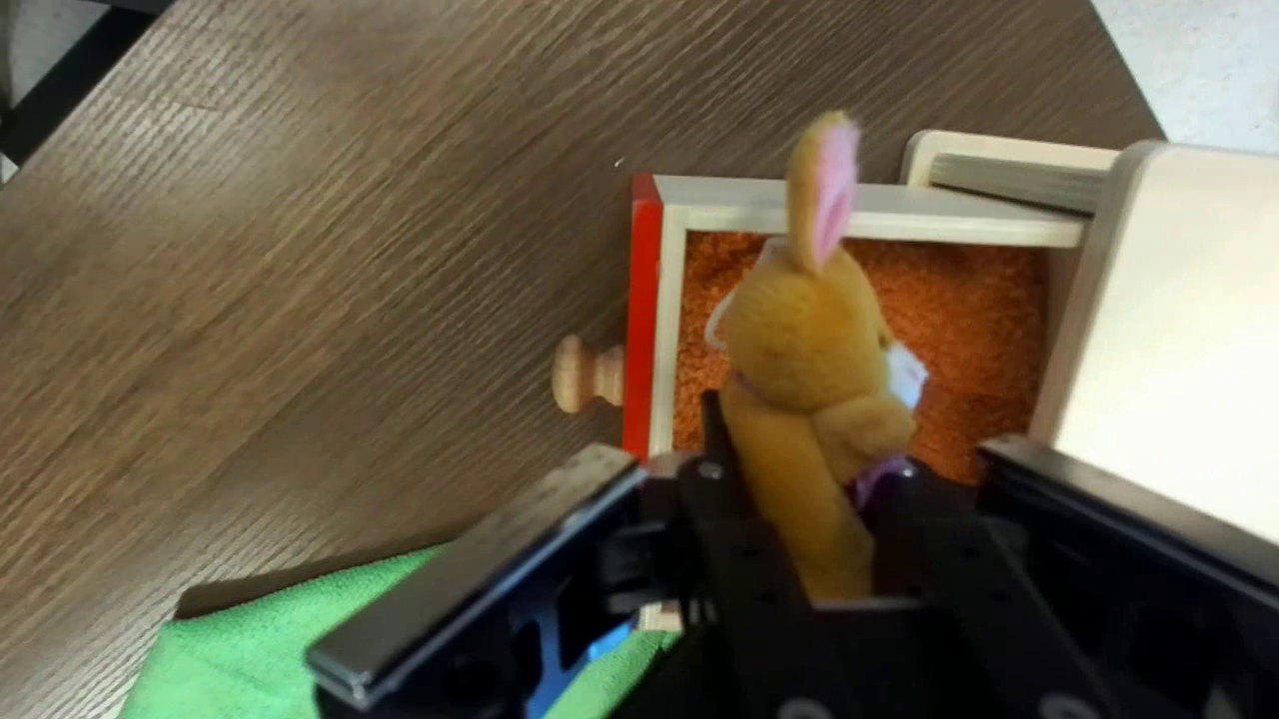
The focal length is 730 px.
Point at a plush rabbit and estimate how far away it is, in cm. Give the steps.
Pixel: (819, 422)
Edges: (728, 378), (895, 345)
Span in pixels = sqrt((895 - 728)^2 + (378 - 345)^2) = 170 px
Actual span ≈ 3.3 cm
Distance from the camera = focal length * actual span / span in pixels = 730 * 3.3 / 170 = 14.2 cm
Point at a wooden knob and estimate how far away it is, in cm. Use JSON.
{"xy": [588, 372], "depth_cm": 25.5}
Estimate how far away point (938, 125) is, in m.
0.247
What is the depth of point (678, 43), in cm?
23.2
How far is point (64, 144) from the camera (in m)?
0.225
